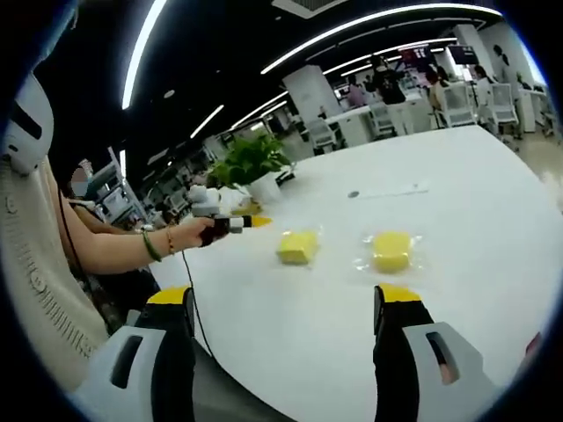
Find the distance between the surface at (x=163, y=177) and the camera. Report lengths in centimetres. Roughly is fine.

About 462 cm.

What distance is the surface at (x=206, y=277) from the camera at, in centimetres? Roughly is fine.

Roughly 57 cm from the viewpoint.

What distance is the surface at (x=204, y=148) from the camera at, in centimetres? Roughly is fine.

Depth: 495 cm.

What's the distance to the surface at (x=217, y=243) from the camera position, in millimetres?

Depth: 762 mm.

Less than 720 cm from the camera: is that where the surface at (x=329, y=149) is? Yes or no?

yes

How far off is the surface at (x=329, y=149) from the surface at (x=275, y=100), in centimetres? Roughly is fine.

About 295 cm apart.

